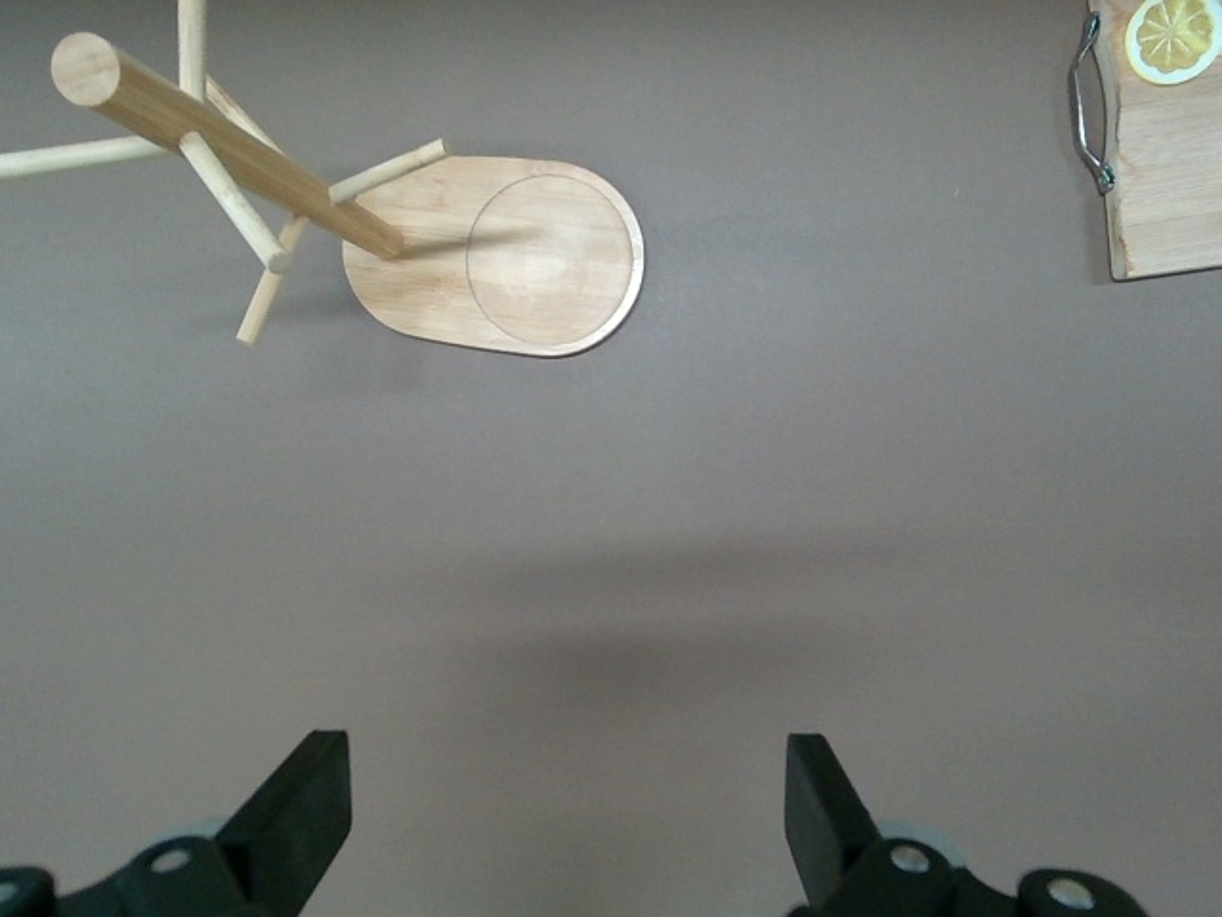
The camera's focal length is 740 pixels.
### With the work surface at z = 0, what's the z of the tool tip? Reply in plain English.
To bring its tips level with the work surface, the hand must descend 0.383 m.

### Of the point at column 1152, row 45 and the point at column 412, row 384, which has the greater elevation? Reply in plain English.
Of the point at column 1152, row 45 and the point at column 412, row 384, the point at column 1152, row 45 is higher.

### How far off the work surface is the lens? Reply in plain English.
The lens's height over the work surface is 0.540 m.

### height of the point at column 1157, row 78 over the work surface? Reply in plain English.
Relative to the work surface, the height of the point at column 1157, row 78 is 0.022 m.

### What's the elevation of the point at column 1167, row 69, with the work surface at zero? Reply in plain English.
Measured up from the work surface, the point at column 1167, row 69 is at 0.023 m.

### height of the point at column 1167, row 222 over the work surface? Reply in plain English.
Relative to the work surface, the height of the point at column 1167, row 222 is 0.019 m.

